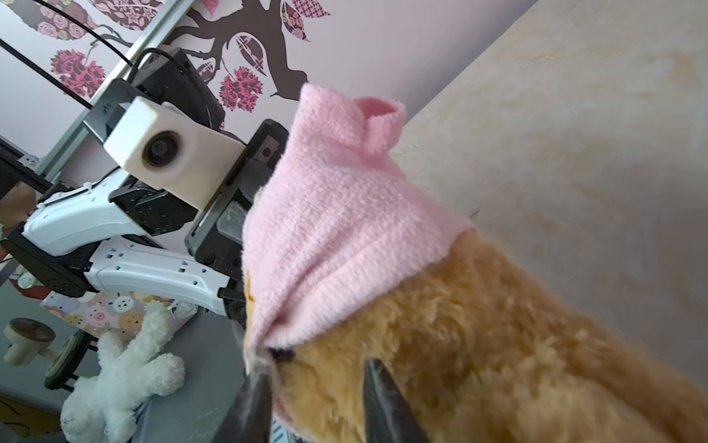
> How far is the spot at pixel (407,77) from me, looking through this camera? (Unit: cm) Answer in a sentence.
The camera is separated from the spot at pixel (407,77) by 70.0 cm.
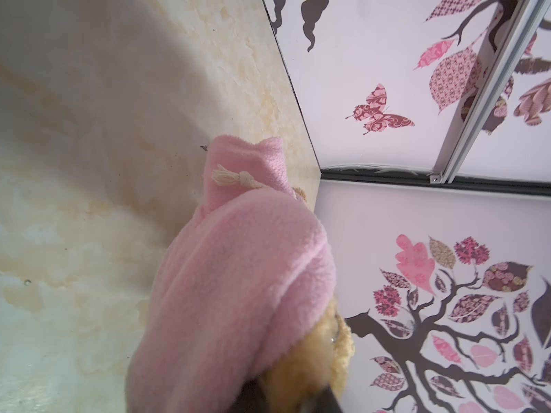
> How far is the spot at pixel (360,20) from me, looking through this camera? (Unit: cm) Answer in a sentence.
The camera is separated from the spot at pixel (360,20) by 44.3 cm.
